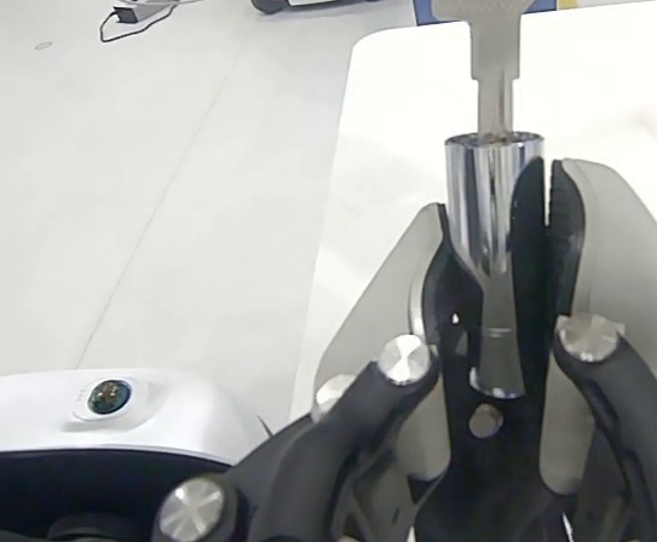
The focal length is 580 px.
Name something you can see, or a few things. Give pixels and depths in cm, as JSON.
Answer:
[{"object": "lock", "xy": [474, 225], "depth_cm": 10.0}]

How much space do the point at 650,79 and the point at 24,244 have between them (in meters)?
1.663

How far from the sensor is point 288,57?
2245 millimetres

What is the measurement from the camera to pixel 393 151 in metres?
0.565

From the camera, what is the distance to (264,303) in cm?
139.6

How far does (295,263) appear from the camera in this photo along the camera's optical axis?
145.6cm

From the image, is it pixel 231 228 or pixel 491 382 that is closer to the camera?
pixel 491 382

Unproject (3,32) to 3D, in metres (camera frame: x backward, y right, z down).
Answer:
(-2.960, -1.511, -1.126)

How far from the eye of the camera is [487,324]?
10.3 cm

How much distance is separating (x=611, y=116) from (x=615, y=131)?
0.014m

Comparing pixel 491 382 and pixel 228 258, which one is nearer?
pixel 491 382

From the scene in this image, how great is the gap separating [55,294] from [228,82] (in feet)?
3.286

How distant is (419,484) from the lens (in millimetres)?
92

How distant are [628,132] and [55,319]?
4.572 ft

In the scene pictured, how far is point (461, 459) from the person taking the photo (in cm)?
11.8

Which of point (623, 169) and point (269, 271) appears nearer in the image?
point (623, 169)

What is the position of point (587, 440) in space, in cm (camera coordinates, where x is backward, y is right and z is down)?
(-8.1, 3.8, 2.5)

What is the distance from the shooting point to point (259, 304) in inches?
54.88
